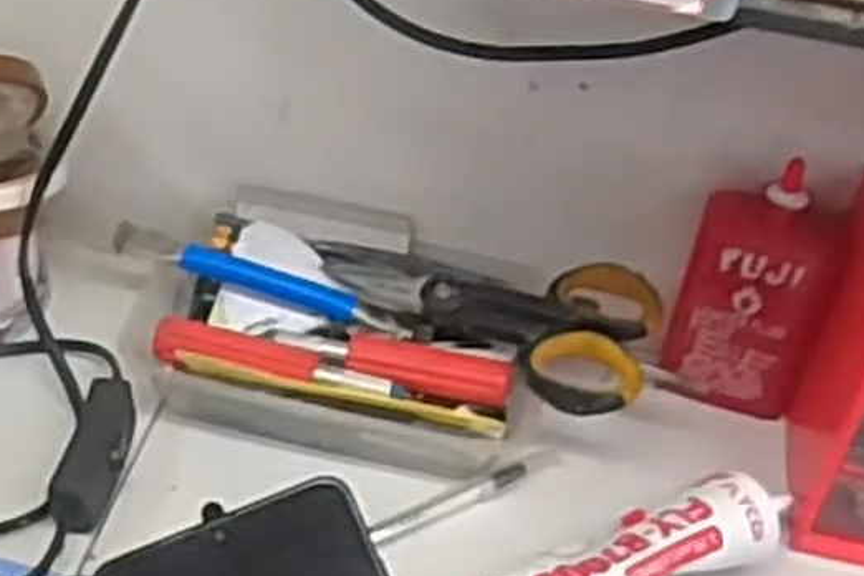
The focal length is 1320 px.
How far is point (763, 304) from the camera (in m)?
0.525
